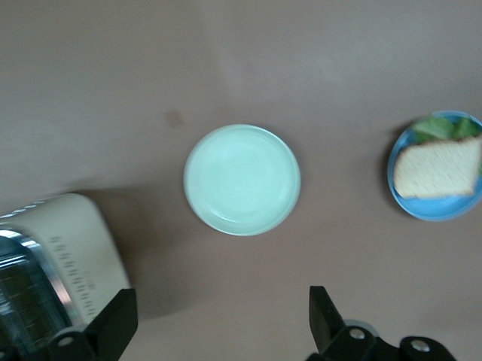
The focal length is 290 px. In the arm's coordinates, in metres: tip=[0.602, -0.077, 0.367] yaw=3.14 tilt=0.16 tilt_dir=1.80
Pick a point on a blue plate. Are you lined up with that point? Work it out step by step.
Blue plate: at (242, 171)
Where the gripper would land: (230, 169)
Offset right in the image ≈ 0.022 m
Offset up in the image ≈ -0.005 m
Image right, in the arm's axes = (cos(yaw), sin(yaw)) = (cos(3.14), sin(3.14)) = (-1.000, 0.002)
Image up, in the arm's axes = (-sin(yaw), cos(yaw)) = (-0.002, -1.000)
Move = offset right × image right + offset up × image up = 0.022 × (-1.000, 0.002) + (-0.005) × (-0.002, -1.000) = (-0.022, 0.005) m
New position = tip + move = (0.602, -0.077) + (-0.022, 0.005) = (0.580, -0.072) m
Length of the move = √((-0.022)² + 0.005²) = 0.023 m
Lined up (within 0.02 m)? 0.023 ≥ 0.02, so no
